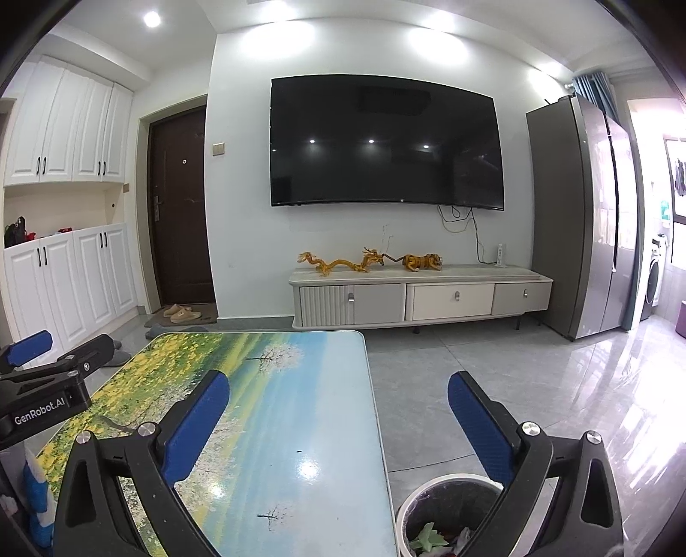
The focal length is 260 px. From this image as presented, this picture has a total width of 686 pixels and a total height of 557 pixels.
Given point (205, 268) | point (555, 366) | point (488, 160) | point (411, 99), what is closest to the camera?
point (555, 366)

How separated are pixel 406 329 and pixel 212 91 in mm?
2205

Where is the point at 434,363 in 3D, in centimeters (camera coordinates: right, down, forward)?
(51.0, 34.6, 131.3)

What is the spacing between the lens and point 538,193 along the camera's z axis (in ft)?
4.971

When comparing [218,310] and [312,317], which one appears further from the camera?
[218,310]

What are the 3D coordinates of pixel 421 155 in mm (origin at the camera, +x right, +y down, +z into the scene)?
(516, -898, 1418)

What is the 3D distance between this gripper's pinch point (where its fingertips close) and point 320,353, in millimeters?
434

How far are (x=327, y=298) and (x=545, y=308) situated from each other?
1.608m

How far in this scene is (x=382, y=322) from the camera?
1.498 meters

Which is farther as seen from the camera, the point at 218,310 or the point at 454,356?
the point at 218,310

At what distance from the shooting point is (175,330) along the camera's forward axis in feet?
5.678

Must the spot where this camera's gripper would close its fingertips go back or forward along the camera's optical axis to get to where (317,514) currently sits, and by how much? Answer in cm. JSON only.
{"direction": "forward", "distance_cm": 8.3}

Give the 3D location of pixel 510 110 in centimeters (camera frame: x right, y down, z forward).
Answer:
(137.0, -149.8, 135.0)

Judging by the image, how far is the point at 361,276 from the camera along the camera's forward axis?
1.449m

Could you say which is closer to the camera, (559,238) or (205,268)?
(559,238)

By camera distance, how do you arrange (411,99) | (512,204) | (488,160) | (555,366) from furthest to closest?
(512,204), (488,160), (411,99), (555,366)

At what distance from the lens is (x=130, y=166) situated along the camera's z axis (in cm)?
169.0

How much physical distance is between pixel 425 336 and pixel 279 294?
3.249 feet

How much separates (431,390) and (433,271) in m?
0.739

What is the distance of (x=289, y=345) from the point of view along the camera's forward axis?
1.954ft

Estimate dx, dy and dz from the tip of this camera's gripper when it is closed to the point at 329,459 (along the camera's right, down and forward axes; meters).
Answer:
(-0.012, 0.167, 0.161)

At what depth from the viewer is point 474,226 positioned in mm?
1631

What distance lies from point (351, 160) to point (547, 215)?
59.81 inches

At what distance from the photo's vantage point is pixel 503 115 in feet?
4.493

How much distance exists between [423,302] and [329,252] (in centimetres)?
65.0

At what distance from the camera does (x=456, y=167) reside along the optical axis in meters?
1.441

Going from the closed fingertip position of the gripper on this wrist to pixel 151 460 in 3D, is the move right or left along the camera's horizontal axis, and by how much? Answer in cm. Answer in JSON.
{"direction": "left", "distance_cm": 5.4}
